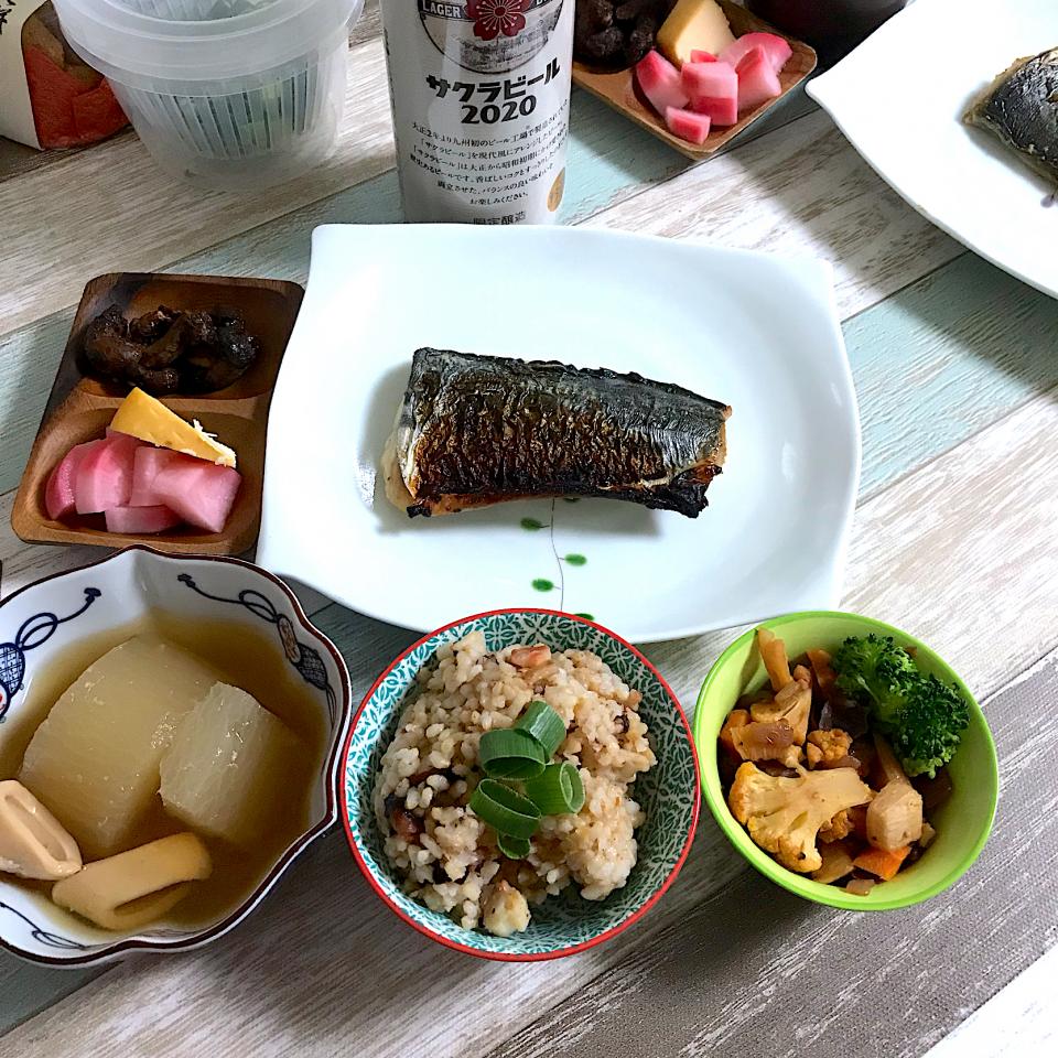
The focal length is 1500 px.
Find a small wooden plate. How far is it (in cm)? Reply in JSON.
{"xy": [214, 411], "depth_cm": 55.7}
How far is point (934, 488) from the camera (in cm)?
57.1
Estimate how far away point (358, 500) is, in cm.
53.8
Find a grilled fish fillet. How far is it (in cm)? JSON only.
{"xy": [548, 435], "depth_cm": 54.0}
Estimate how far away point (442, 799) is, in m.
0.446
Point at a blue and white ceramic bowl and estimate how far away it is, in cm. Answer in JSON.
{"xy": [650, 791], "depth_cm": 46.6}
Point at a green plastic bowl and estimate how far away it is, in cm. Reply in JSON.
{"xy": [948, 820], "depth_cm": 46.9}
